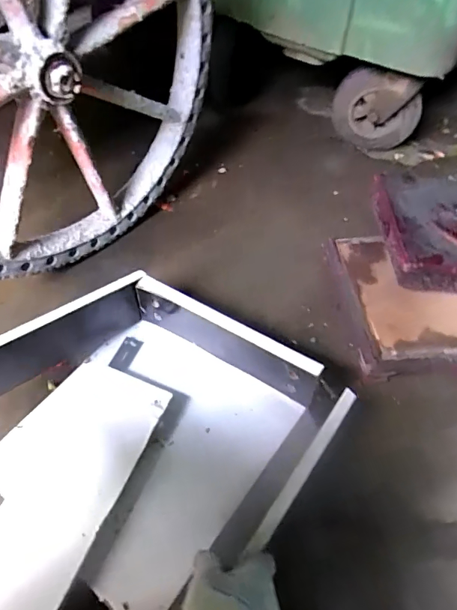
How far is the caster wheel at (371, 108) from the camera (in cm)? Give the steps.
Edge pixels: (331, 108), (423, 108)
True size ~ 20.4 cm
Size in pixels = 423 - 331 = 92 px
Focal length ~ 440 px
Depth = focal length * true size / size in pixels = 440 * 20.4 / 92 = 97.6 cm
